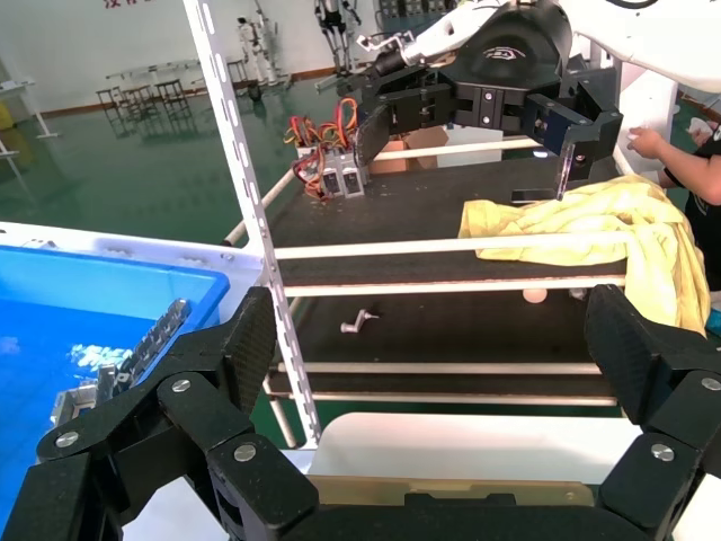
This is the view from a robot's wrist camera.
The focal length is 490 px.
How far does the spot at 212,36 lie from the point of view of this shot (m)? Leave out the unit.
0.576

is the spot at 188,378 further away than 0.2m from cam
Write 1 for yes and 0 for no.
0

Tell me the distance between the camera and the spot at 250,463. (Unit: m) Leave out the unit.
0.084

From the spot at 250,463, how far is the spot at 212,36 (m)? Leave out the unit.
0.595

Which one's nearer, the spot at 553,405 or the spot at 650,370?
spot at 650,370

Report the depth value at the spot at 68,64. (Unit: m) Leave out the unit.
6.045

camera to the spot at 522,230 distance pls
(Unit: m) Leave out the unit.
1.206

Could you work out the distance between the spot at 188,378 and the spot at 650,370 (m)? Leave out the unit.
0.108

